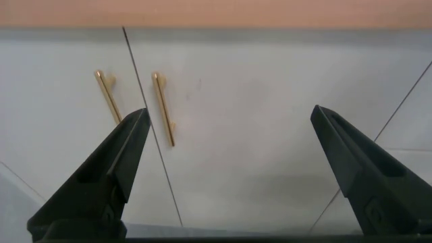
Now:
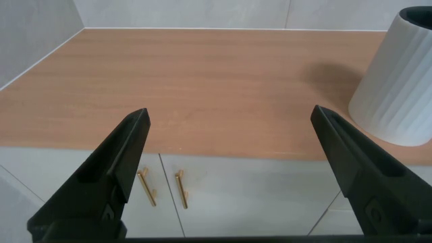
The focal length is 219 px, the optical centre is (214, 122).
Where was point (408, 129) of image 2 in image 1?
out of view
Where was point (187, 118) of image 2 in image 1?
out of view
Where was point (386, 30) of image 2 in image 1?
out of view
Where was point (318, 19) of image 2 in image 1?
out of view
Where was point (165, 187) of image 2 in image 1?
[138, 98]
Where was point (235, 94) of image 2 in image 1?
out of view
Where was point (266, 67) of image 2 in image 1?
out of view
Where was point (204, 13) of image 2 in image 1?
out of view
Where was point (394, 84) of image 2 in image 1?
out of view
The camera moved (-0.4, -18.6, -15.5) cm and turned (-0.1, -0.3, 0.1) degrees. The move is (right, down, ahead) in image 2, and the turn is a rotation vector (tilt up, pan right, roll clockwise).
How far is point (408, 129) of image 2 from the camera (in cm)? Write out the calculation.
In image 1: out of view, so can't triangulate
Depth by eye ≈ 35.7 cm
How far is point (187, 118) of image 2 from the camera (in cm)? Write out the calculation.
In image 1: out of view, so can't triangulate
Depth by eye ≈ 44.9 cm
